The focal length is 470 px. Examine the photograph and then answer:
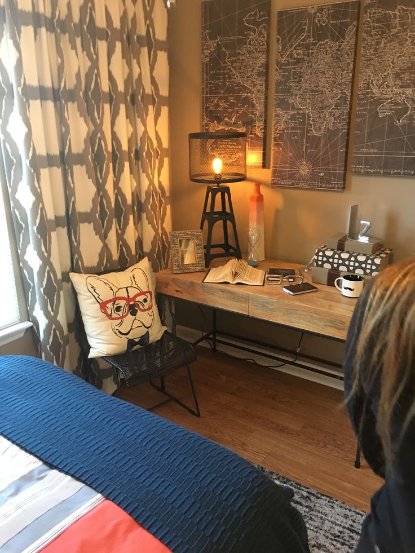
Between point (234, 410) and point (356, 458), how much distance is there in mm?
667

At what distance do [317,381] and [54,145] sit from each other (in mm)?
1925

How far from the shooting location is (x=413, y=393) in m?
0.74

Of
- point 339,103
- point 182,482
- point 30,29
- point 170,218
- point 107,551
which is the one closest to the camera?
point 107,551

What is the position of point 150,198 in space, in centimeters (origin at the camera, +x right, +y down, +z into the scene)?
(-33, -45, 277)

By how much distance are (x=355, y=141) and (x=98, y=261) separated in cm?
144

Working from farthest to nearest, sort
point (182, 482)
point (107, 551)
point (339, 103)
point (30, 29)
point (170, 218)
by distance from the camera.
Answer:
point (170, 218), point (339, 103), point (30, 29), point (182, 482), point (107, 551)

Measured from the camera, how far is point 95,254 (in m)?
2.45

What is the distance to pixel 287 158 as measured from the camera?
260 centimetres

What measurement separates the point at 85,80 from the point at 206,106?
802mm

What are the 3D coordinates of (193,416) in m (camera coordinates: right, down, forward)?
(-0.08, 0.74, 2.49)

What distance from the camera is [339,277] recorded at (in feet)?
7.48

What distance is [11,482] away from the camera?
1165 millimetres

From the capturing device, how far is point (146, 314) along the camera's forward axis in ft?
8.02

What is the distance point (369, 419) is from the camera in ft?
2.83

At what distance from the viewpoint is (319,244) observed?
2629 mm

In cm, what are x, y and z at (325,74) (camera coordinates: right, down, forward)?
(59, -101, 237)

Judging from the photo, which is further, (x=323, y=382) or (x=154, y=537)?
(x=323, y=382)

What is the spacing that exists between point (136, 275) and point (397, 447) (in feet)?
6.10

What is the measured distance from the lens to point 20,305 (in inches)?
89.5

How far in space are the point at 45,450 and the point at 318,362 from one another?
186cm

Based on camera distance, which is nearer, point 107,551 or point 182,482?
point 107,551
